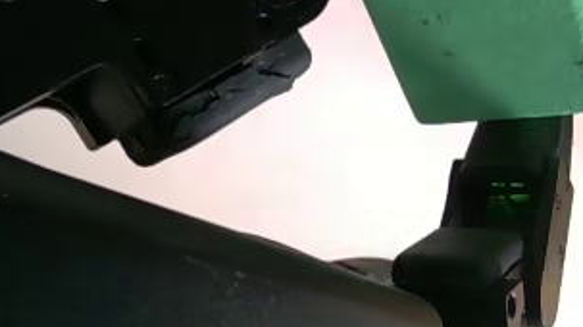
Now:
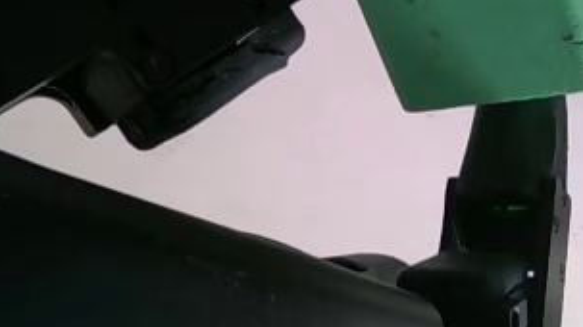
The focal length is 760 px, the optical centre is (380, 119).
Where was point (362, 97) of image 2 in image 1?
[578, 255]
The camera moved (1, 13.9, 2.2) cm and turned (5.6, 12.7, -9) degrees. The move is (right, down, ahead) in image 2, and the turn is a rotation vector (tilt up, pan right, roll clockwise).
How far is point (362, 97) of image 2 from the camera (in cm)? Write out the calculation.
In image 1: (578, 255)
Lens distortion: small
Without the rotation = (578, 255) rotated by (-5.6, -12.7, 9) degrees = (379, 344)
Parallax in y = 344 - 97 = 247 px
Pixels from centre = 344 - 119 = 225 px
Depth = (focal length * move down - pixels from centre * move ahead) / parallax = (760 * 13.9 - 225 * 2.2) / 247 = (10564 - 495) / 247 = 10069 / 247 = 40.8 cm
